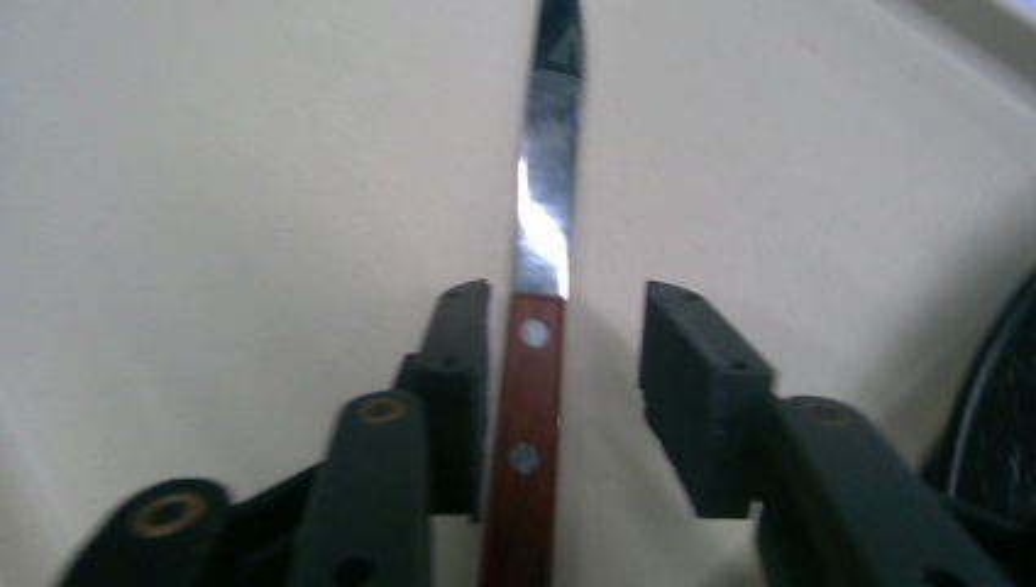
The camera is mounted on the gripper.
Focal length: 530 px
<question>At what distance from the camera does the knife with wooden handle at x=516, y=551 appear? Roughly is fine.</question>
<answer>Approx. 12 cm</answer>
